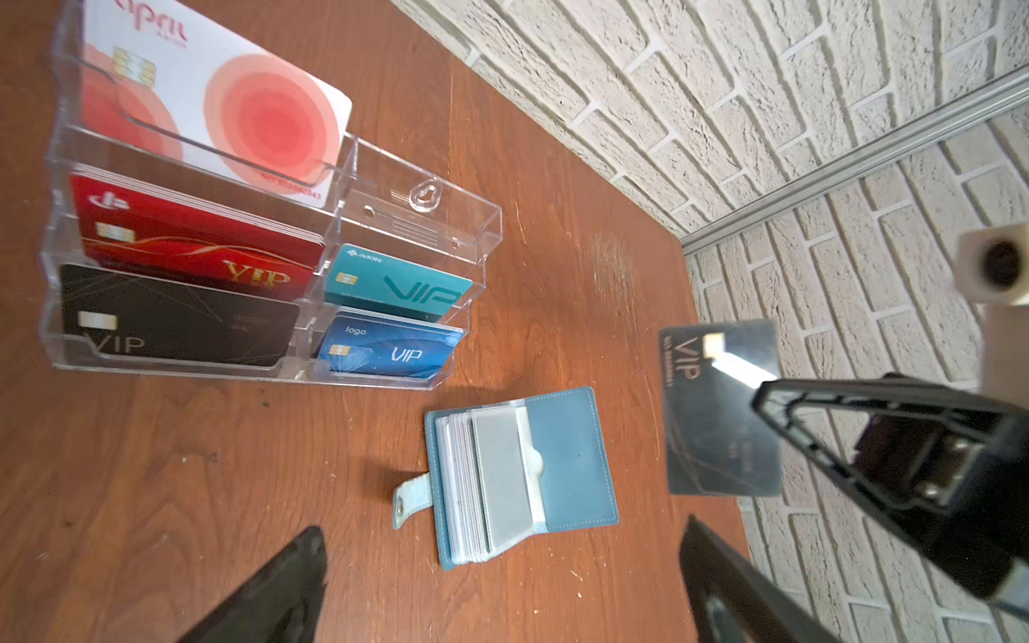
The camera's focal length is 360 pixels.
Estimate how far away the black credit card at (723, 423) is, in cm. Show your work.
Real span ≈ 8.4 cm
Edges: (718, 323), (727, 495)
Apparent span = √((727 − 718)² + (495 − 323)²) = 172 px
Depth = focal length × real span ÷ apparent span = 360 × 8.4 ÷ 172 = 17.6 cm
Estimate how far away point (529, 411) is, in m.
0.315
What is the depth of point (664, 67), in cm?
47.8
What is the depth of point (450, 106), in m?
0.406
